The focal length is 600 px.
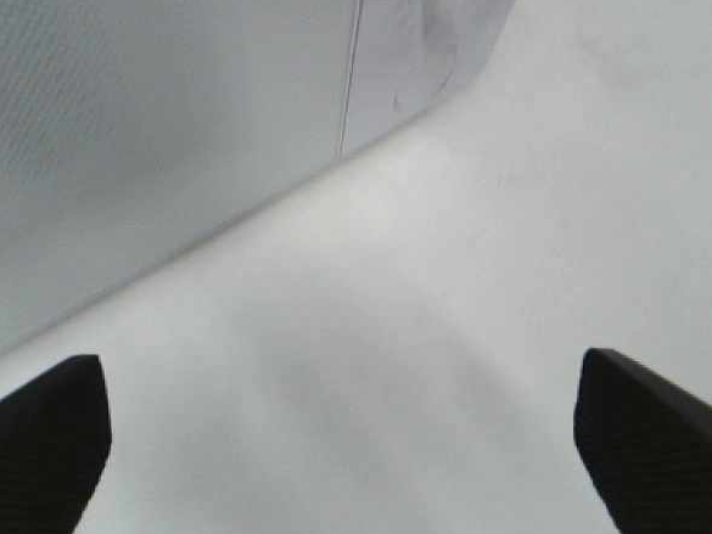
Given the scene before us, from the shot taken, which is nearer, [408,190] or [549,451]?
[549,451]

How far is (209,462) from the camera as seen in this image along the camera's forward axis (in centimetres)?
23.7

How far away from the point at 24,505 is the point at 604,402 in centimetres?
9.8

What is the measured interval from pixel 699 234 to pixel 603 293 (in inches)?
2.44

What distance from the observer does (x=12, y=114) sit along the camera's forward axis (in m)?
0.138

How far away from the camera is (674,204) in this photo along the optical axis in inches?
11.81

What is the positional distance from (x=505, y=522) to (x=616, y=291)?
115 millimetres

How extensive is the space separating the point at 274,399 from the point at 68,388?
14.8 cm

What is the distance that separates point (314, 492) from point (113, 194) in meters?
0.134

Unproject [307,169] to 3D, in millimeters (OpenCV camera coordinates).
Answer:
(-22, -44, 271)

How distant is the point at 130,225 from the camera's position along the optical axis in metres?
0.211

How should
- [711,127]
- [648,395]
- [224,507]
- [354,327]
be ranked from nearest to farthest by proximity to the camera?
[648,395] → [224,507] → [354,327] → [711,127]

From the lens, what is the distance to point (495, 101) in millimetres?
313

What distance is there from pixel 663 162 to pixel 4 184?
292 mm

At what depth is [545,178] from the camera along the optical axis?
297 millimetres

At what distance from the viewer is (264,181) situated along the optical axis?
25.2cm

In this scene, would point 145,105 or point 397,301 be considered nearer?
point 145,105

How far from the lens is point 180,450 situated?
0.778ft

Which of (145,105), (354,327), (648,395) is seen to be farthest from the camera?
(354,327)

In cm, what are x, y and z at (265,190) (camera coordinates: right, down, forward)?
(-3.9, -3.4, 26.1)

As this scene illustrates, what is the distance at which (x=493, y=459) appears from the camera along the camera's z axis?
0.249m

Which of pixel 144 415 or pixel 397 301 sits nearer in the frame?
pixel 144 415

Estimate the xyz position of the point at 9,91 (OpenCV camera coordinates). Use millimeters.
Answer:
(-77, -39, 132)
